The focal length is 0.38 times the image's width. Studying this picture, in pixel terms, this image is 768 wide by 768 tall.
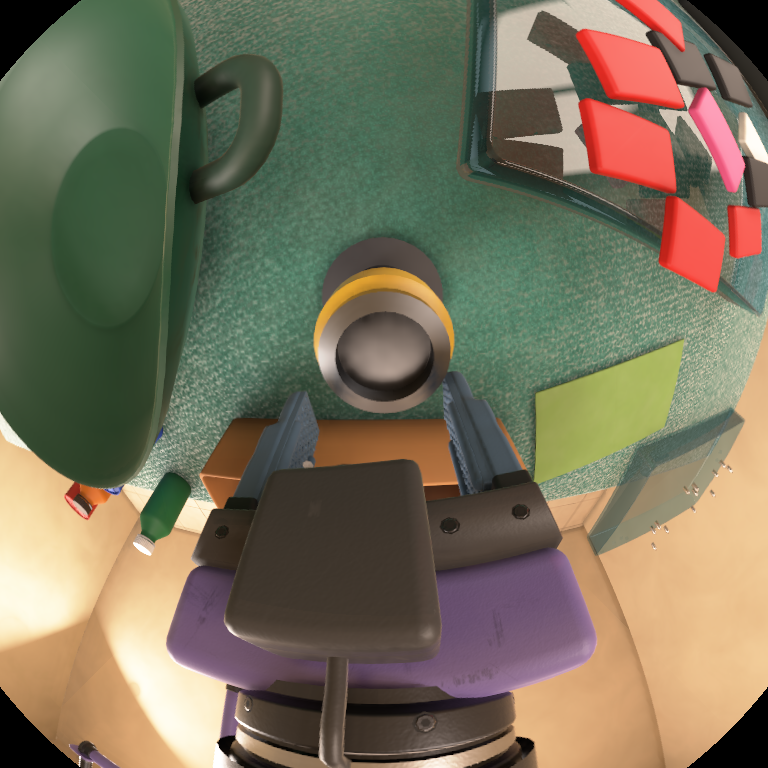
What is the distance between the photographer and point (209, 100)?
68 millimetres

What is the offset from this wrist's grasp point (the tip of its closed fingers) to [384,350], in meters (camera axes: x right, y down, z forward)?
(0.004, -0.026, -0.020)

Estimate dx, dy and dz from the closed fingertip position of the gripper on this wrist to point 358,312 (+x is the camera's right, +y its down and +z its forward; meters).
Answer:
(-0.007, -0.040, -0.039)

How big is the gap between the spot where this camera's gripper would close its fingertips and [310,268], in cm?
13.9

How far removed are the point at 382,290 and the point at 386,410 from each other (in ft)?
0.191

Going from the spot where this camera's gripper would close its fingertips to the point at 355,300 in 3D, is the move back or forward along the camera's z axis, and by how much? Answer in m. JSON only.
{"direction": "back", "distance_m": 0.040}

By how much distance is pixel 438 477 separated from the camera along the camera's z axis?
9.04 inches

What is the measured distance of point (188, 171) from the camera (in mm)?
78

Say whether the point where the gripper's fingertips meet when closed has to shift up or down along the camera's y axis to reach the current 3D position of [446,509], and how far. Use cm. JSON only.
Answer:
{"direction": "down", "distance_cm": 2.0}

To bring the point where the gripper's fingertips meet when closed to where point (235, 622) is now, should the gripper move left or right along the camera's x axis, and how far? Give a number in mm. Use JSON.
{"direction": "left", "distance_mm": 17}

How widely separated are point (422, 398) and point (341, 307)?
0.058 m

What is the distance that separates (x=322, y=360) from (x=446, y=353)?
2.20 inches

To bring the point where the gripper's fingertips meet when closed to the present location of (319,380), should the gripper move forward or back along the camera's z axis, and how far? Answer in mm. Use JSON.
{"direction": "forward", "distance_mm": 122}

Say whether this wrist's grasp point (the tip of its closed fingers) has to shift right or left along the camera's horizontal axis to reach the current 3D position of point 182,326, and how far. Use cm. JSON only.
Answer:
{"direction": "left", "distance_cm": 9.5}

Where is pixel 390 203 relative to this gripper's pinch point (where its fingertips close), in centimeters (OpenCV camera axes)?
(0.9, -15.2, 4.4)

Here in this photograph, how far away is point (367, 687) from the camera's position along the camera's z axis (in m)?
0.032

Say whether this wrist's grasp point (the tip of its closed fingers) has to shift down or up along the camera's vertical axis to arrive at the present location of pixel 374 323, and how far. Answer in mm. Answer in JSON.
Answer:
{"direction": "up", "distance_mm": 38}

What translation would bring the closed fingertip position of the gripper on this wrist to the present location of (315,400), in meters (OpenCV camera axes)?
(-0.065, 0.006, 0.133)

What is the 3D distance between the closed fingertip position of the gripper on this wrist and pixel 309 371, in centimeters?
13.7

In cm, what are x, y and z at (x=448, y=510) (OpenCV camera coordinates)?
(1.6, 3.1, 6.6)
